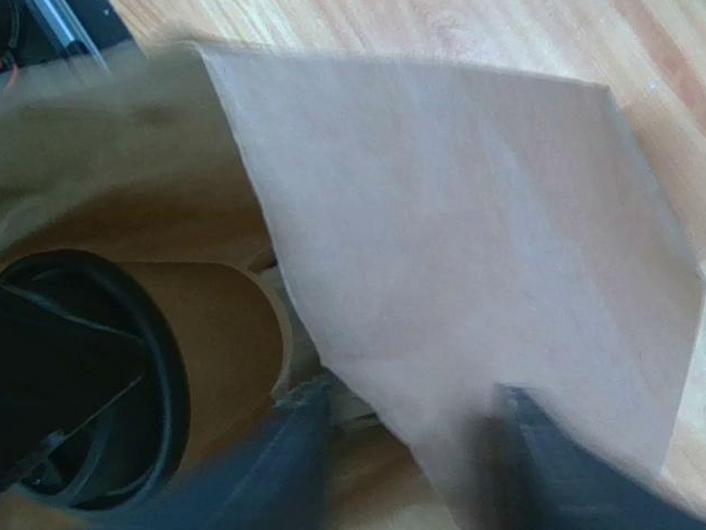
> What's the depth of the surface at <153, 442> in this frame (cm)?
22.7
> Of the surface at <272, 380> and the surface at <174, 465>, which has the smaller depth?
surface at <174, 465>
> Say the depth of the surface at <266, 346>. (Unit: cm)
28.4
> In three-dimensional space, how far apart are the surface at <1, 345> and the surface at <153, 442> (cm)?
6.3
